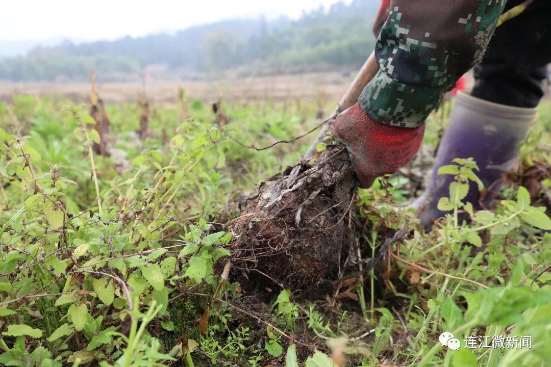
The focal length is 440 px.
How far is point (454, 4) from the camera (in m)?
0.471
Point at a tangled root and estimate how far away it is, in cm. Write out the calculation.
Position in the image: (296, 223)
Opposite edges: (251, 284), (347, 152)
Apparent size = √((347 - 251)² + (284 - 152)²) = 163 px
Physical size ≈ 20.7 cm
Depth = focal length · physical size / apparent size = 440 · 20.7 / 163 = 55.9 cm
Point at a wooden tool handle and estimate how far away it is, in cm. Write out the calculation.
Position in the image: (347, 98)
Opposite edges: (305, 158), (374, 54)
Apparent size = √((374 - 305)² + (158 - 54)²) = 125 px
Physical size ≈ 18.3 cm
Depth = focal length · physical size / apparent size = 440 · 18.3 / 125 = 64.4 cm
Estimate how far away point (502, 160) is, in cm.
80.4
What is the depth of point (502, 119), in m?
0.772
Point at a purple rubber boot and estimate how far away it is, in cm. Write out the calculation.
Position in the image: (477, 143)
Opposite edges: (421, 224), (508, 106)
Apparent size = √((508 - 421)² + (224 - 106)²) = 147 px
Physical size ≈ 27.1 cm
Depth = focal length · physical size / apparent size = 440 · 27.1 / 147 = 81.1 cm
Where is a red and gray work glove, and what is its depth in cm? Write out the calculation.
Position in the image: (375, 143)
Opposite edges: (331, 126), (410, 158)
Apparent size = √((410 - 331)² + (158 - 126)²) = 85 px
Physical size ≈ 11.0 cm
Depth = focal length · physical size / apparent size = 440 · 11.0 / 85 = 56.9 cm
